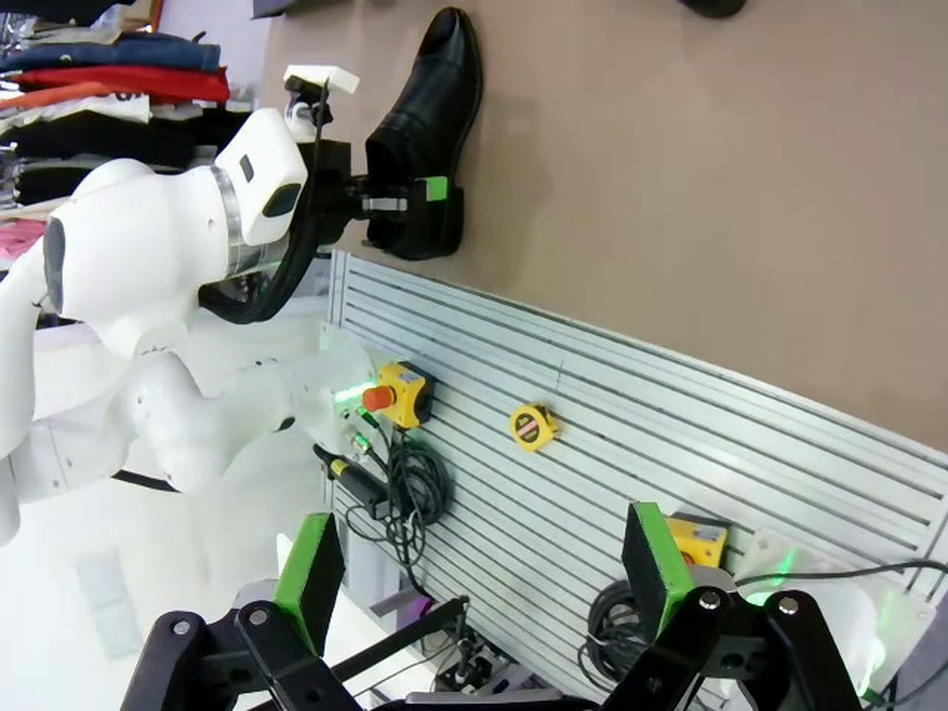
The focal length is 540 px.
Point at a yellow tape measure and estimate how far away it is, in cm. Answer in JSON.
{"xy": [532, 427], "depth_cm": 68.8}
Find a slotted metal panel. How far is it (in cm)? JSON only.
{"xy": [622, 416], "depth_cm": 61.7}
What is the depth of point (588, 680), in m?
0.70
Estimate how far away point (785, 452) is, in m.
0.48
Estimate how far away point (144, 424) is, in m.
0.66
